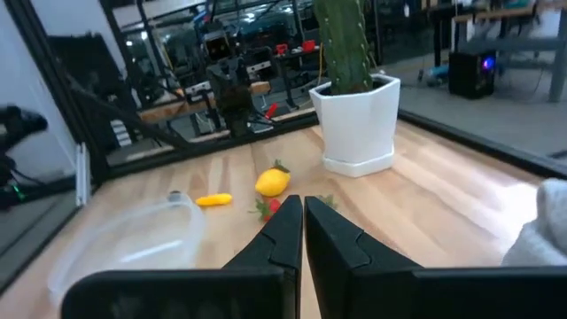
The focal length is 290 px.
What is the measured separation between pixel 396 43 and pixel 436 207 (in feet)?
16.491

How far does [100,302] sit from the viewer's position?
0.035 m

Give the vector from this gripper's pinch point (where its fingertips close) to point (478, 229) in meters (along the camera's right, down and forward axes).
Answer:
(0.205, 0.060, 0.204)

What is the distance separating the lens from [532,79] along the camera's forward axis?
3.106 m

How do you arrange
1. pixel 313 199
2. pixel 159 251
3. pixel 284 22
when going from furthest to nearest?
1. pixel 284 22
2. pixel 159 251
3. pixel 313 199

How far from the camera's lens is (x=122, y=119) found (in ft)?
2.261

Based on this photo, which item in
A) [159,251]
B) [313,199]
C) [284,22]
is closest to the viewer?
[313,199]

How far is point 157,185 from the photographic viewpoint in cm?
62.8

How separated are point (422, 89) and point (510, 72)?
936 mm

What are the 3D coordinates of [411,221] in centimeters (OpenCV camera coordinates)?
(15.7, 7.6, 35.0)

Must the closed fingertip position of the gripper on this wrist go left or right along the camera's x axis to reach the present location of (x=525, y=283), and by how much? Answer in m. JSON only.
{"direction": "right", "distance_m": 0.020}

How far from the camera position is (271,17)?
14.747 feet

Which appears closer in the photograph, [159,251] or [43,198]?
[159,251]

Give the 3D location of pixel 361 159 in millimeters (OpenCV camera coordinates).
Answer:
(127, 2, 467)

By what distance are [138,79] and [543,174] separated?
2.412 m

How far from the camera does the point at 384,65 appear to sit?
4807mm

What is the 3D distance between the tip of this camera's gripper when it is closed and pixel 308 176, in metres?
0.408

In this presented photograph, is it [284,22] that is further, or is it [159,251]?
[284,22]

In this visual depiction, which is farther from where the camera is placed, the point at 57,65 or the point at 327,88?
the point at 57,65

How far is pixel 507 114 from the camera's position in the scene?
2.559 m

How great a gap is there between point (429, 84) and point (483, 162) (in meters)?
4.113

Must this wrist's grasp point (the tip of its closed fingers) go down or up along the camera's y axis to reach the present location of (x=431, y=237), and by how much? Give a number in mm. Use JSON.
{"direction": "down", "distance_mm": 69}

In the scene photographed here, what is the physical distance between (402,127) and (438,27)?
4.278 metres

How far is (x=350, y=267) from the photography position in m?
0.063

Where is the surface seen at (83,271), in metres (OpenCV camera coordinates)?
(-0.273, 0.156, 0.393)

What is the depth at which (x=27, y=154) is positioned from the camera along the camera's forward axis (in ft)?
10.377

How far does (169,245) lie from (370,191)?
30.1 centimetres
